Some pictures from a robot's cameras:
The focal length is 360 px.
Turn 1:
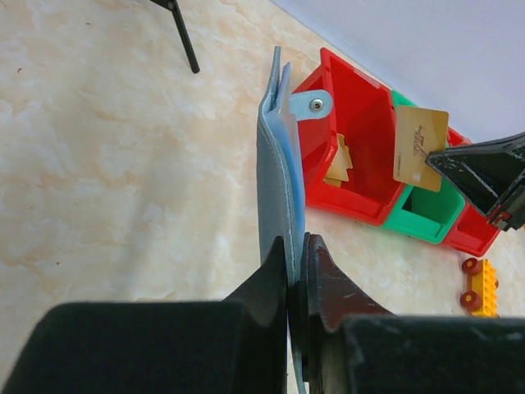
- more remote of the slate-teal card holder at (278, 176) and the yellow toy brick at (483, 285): The yellow toy brick.
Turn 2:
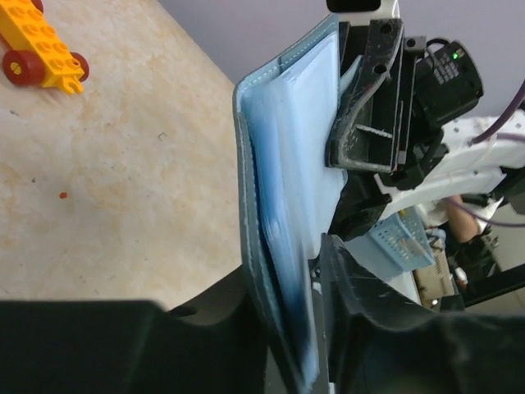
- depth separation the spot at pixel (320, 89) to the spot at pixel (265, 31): 49.9 cm.
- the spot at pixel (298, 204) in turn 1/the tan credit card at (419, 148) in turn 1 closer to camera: The spot at pixel (298, 204) in turn 1.
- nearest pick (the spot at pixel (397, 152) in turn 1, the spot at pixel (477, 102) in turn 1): The spot at pixel (397, 152) in turn 1.
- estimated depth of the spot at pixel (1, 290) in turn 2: 23.4 cm.
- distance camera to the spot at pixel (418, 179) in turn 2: 35.2 cm.
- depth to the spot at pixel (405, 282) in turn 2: 89.7 cm.
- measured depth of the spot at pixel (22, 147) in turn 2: 28.9 cm.
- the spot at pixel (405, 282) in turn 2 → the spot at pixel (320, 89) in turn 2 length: 87.4 cm.
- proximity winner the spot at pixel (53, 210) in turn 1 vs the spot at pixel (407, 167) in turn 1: The spot at pixel (53, 210) in turn 1.
